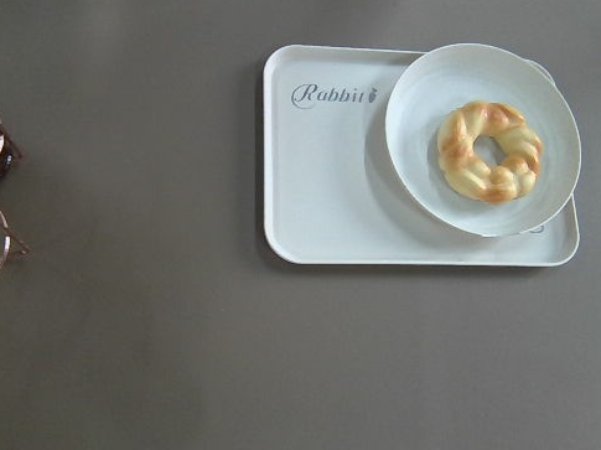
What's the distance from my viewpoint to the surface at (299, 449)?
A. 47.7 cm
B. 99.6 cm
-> A.
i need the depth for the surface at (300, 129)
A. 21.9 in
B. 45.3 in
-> A.
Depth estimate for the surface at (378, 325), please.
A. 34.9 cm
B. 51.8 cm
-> B.
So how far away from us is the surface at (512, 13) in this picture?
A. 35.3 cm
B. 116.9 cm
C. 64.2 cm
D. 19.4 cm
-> C.
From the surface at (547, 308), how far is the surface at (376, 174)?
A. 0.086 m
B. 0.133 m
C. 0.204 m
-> C.
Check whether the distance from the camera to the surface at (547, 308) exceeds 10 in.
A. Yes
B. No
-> A.
